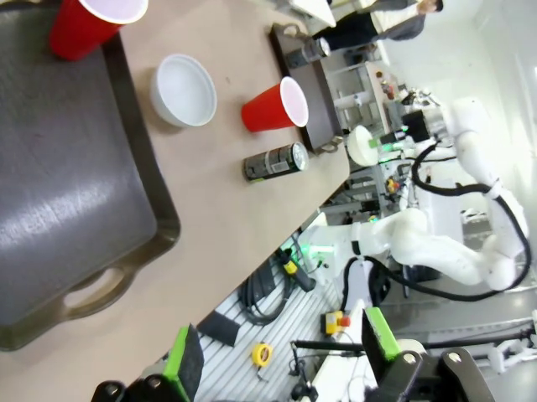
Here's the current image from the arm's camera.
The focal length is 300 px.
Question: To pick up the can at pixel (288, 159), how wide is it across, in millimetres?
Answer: approx. 47 mm

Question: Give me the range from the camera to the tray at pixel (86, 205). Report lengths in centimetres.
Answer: approx. 30.4 cm

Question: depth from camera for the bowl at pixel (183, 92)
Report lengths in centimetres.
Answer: approx. 44.7 cm

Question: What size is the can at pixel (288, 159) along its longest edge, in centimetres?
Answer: approx. 12.0 cm

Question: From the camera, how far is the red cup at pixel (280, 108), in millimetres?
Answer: approx. 520 mm

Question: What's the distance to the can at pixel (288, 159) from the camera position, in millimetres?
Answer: approx. 502 mm

